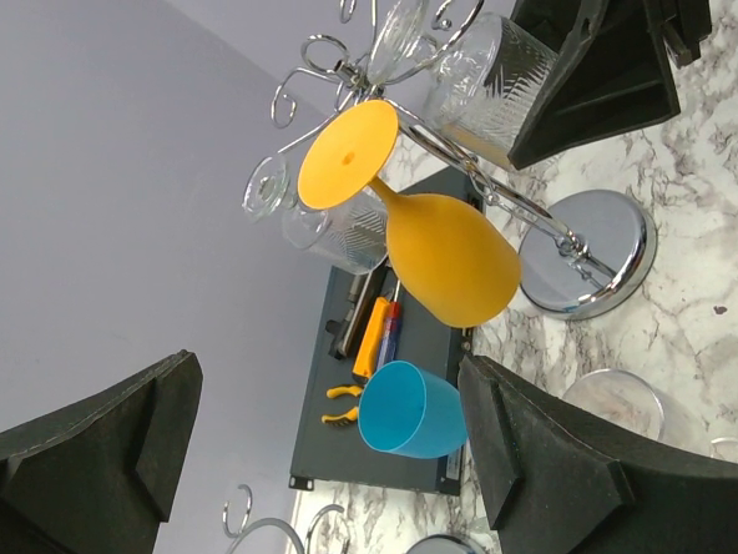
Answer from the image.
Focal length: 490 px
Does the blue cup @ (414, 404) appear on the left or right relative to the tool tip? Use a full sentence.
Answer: In this image, the blue cup @ (414, 404) sits on the gripper's right.
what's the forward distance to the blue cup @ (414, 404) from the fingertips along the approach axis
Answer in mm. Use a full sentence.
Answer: The gripper's remaining advance to be level with the blue cup @ (414, 404) is 158 millimetres.
